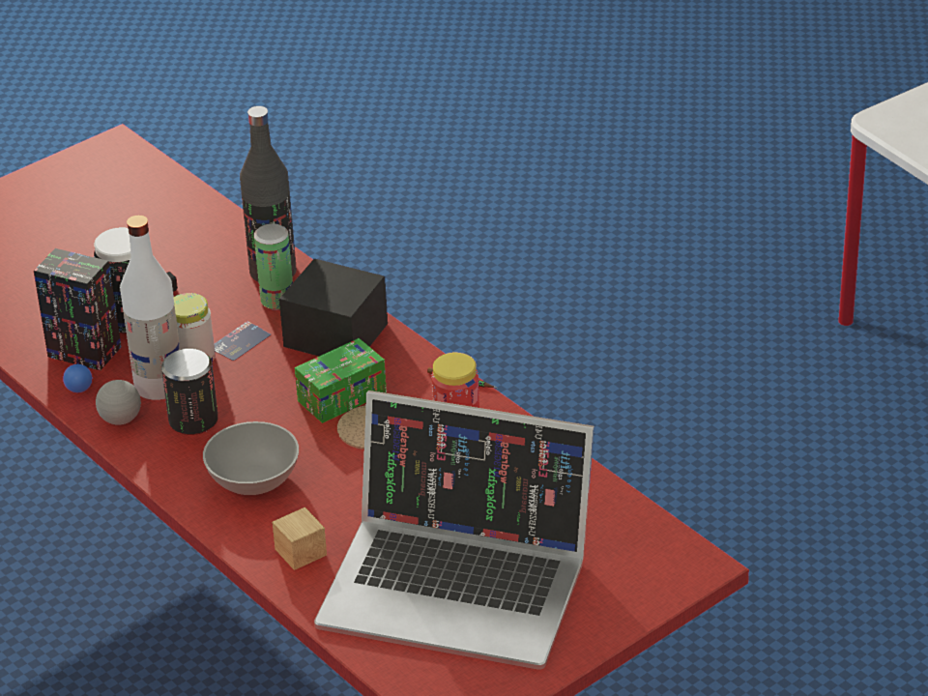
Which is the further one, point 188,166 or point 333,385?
point 188,166

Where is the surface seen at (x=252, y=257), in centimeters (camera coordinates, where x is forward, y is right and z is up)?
(399.5, -33.6, 14.4)

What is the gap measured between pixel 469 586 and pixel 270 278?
0.726 meters

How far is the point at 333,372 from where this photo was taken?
3722 mm

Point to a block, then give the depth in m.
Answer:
[300, 538], 3.452 m

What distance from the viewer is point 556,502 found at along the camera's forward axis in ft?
11.293

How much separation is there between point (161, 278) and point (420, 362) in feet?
1.396

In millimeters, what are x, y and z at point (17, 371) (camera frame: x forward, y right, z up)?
(3854, -684, -36)

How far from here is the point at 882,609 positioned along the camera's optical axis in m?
4.241

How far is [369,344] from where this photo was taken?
3872 mm

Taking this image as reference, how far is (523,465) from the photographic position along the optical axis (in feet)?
11.277

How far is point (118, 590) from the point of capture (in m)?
4.338

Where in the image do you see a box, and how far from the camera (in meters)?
[77, 308], 3.787 meters

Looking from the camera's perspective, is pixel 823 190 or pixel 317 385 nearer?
pixel 317 385

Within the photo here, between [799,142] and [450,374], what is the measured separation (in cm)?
197.6

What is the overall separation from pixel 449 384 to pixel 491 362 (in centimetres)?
120.1

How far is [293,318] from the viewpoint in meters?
3.835

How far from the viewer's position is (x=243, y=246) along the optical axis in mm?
4098
